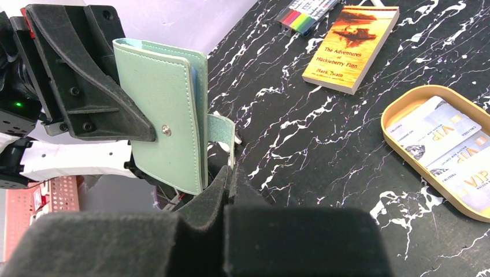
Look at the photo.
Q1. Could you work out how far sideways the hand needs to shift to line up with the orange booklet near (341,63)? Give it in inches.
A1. 7.4 in to the right

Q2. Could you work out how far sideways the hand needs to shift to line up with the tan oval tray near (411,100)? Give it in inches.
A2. 10.1 in to the right

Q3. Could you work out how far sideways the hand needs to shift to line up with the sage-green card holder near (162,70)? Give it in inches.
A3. 1.6 in to the left

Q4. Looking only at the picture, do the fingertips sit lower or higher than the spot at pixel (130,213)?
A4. higher

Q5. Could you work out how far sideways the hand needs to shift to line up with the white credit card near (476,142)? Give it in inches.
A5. 12.3 in to the right

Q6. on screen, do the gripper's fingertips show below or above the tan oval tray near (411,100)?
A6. below

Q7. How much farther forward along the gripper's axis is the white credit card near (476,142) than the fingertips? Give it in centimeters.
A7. approx. 11.9 cm

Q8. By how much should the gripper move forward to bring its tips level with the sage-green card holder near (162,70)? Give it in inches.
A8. approx. 1.7 in

